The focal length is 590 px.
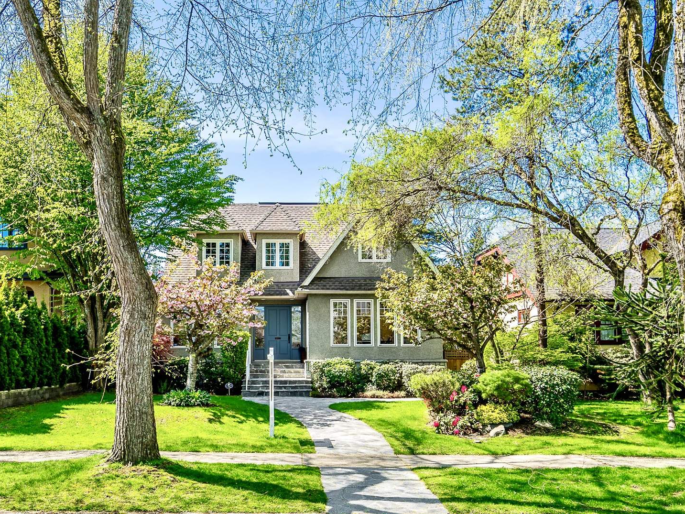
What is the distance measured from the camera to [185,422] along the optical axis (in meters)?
12.3

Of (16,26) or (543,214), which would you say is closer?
(16,26)

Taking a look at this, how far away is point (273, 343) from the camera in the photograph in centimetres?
2405

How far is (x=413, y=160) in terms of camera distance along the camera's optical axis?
14.9 meters

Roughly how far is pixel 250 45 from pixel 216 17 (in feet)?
2.37

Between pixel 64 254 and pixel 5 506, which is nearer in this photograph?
pixel 5 506

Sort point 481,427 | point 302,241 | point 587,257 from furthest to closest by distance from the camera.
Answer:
point 302,241 > point 587,257 > point 481,427

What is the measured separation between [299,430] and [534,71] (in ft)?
30.5

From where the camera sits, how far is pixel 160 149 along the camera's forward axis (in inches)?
722

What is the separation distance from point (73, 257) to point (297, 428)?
1015 centimetres

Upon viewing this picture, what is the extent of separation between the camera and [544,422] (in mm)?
13527

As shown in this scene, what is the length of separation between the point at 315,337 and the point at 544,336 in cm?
809

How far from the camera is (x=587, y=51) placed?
9908 millimetres

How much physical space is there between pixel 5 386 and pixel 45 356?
85.7 inches

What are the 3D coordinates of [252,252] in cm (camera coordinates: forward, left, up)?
(2542, 393, 19)

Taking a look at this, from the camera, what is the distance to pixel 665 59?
9252 mm

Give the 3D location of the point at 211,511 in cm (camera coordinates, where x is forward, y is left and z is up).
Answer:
(669, 151, -291)

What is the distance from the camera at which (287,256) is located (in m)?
24.6

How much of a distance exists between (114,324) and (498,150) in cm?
1345

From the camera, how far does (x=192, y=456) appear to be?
963cm

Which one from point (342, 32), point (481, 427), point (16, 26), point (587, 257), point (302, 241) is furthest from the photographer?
point (302, 241)

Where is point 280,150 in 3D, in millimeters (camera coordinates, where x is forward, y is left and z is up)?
(7294, 768, 1316)

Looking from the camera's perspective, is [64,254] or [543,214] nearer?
[543,214]
